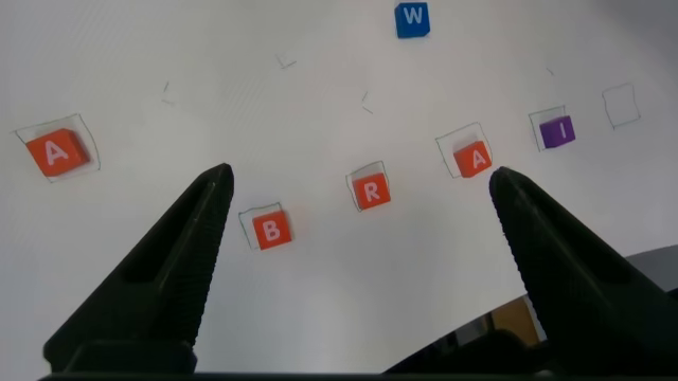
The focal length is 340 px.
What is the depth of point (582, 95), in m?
0.406
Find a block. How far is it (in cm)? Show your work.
Location: (57, 151)
Edge pixels: (50, 133), (66, 171)
Span in pixels = sqrt((66 - 50)**2 + (171 - 133)**2) = 41 px
True span ~ 3.2 cm
Depth = focal length * true span / span in pixels = 340 * 3.2 / 41 = 26.5 cm
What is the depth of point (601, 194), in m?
0.417
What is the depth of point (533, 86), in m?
0.389
